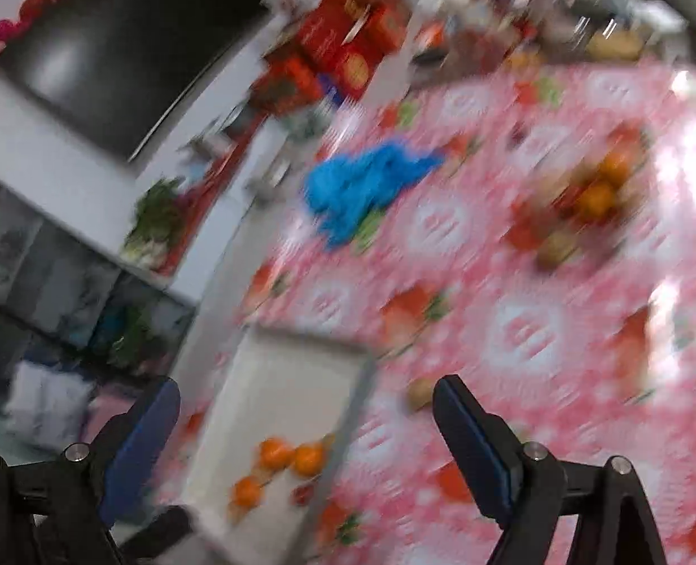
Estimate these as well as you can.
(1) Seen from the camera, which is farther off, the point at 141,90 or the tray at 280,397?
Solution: That's the point at 141,90.
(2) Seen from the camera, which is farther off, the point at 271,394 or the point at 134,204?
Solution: That's the point at 134,204.
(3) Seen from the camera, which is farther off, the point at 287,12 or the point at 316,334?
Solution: That's the point at 287,12.
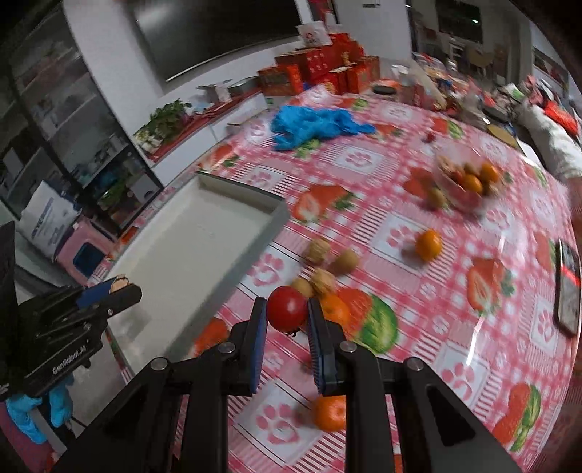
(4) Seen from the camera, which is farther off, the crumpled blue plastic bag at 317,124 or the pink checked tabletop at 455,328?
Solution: That's the crumpled blue plastic bag.
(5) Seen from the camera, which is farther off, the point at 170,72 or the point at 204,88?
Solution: That's the point at 204,88.
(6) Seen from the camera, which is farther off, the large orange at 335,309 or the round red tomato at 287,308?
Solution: That's the large orange.
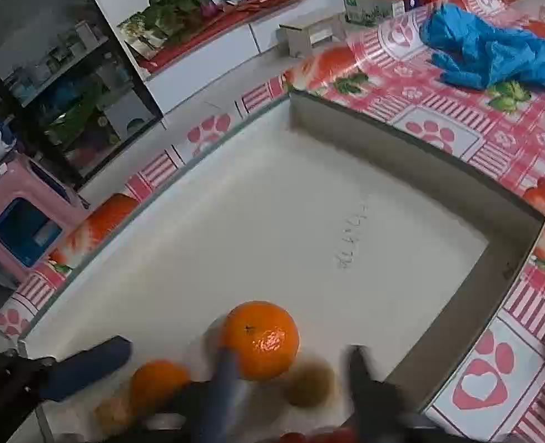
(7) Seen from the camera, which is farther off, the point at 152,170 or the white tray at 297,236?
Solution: That's the point at 152,170.
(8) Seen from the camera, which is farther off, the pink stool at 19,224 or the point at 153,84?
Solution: That's the point at 153,84.
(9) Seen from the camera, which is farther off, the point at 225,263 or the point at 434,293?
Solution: That's the point at 225,263.
